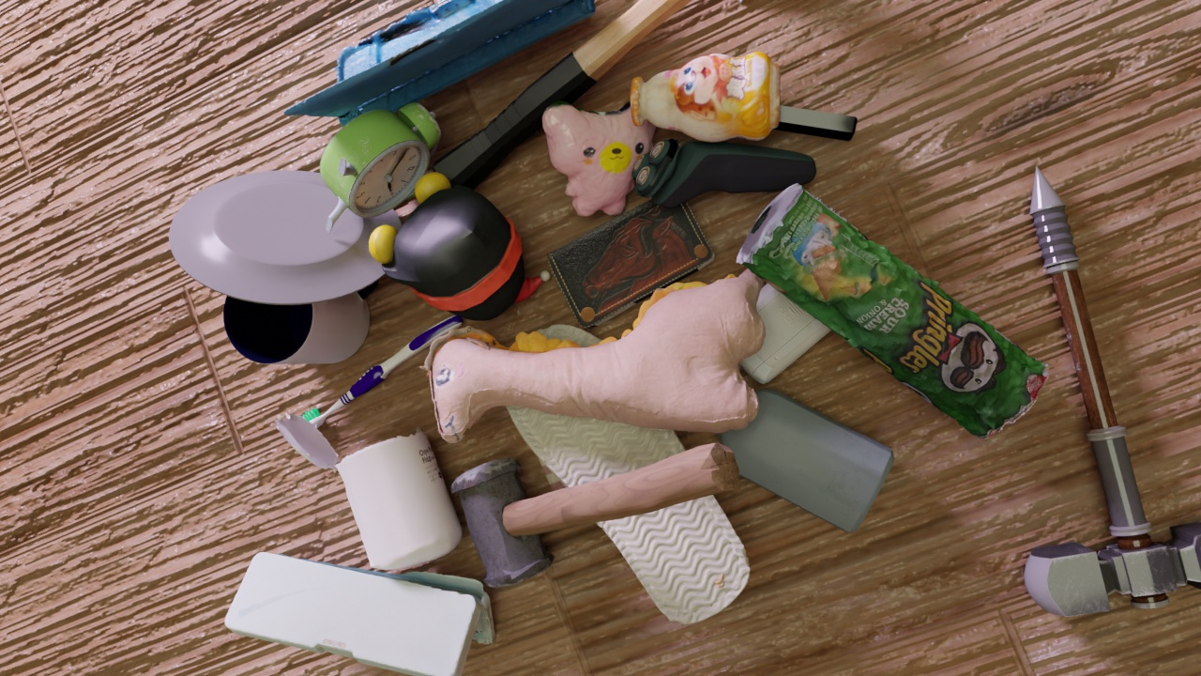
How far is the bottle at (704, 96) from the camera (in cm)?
63.5
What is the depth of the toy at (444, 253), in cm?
68.8
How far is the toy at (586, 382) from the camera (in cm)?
66.4
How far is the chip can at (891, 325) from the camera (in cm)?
61.7
